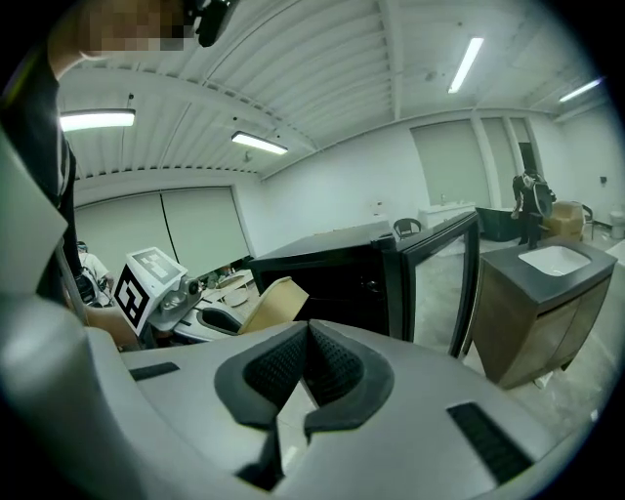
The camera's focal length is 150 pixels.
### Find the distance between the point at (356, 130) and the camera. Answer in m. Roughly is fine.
2.69 m

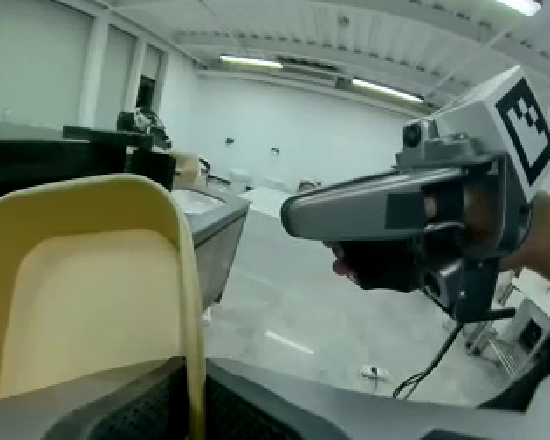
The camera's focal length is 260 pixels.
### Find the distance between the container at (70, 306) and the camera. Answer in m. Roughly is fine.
0.11 m

